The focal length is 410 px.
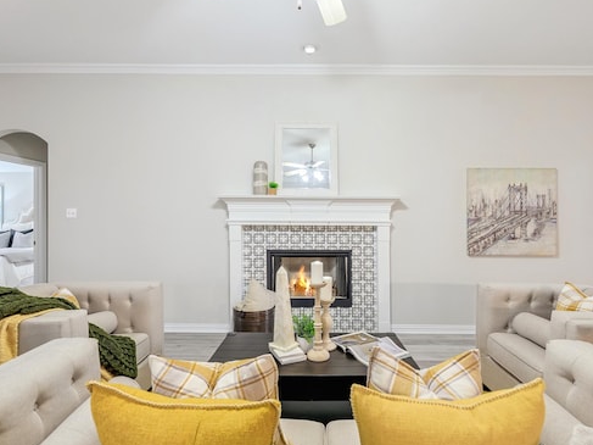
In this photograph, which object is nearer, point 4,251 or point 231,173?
point 231,173

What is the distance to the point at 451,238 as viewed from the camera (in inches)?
165

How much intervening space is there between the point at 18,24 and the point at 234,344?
3070 millimetres

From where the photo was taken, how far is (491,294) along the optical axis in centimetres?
282

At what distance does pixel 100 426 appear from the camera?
82cm

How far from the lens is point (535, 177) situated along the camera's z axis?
163 inches

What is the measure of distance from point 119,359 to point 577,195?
4377 millimetres

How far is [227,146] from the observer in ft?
14.0

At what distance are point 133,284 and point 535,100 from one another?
13.6 ft

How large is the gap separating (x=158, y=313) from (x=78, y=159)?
89.4 inches

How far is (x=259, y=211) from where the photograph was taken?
4.15 metres

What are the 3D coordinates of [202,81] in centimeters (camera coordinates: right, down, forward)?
(-95, -144, 426)

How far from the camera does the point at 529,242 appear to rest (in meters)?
4.14

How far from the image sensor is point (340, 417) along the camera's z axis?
2.01m

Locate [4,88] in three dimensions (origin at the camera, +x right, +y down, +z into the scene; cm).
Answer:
(-297, -136, 429)

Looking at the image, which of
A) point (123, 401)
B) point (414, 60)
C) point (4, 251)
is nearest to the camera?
point (123, 401)

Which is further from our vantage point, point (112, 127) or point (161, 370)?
point (112, 127)

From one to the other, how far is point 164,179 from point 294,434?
341 cm

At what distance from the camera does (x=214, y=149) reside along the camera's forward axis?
426cm

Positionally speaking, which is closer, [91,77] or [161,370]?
[161,370]

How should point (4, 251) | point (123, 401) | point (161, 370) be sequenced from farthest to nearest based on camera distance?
point (4, 251) > point (161, 370) > point (123, 401)

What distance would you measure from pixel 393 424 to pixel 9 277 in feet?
23.8

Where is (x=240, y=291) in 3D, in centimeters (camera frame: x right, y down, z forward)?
(-56, 70, 417)
